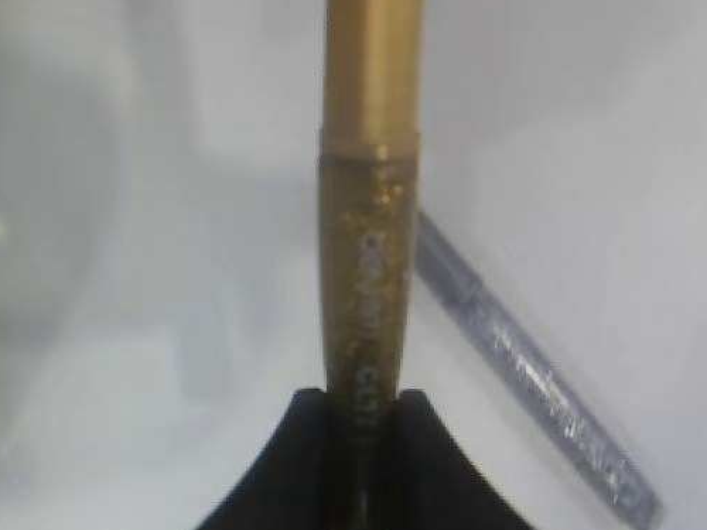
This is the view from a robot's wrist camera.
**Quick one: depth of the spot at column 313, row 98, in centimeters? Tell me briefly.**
About 21.8 cm.

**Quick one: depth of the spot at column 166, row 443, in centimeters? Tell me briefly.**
About 21.6 cm.

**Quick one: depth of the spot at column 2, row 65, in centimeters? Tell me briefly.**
About 20.7 cm.

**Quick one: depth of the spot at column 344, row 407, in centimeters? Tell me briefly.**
About 10.4 cm.

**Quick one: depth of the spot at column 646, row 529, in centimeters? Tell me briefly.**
About 23.7 cm.

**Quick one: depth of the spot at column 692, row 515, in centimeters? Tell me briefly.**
About 24.0 cm.

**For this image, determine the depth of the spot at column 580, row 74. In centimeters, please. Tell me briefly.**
22.8 cm from the camera.

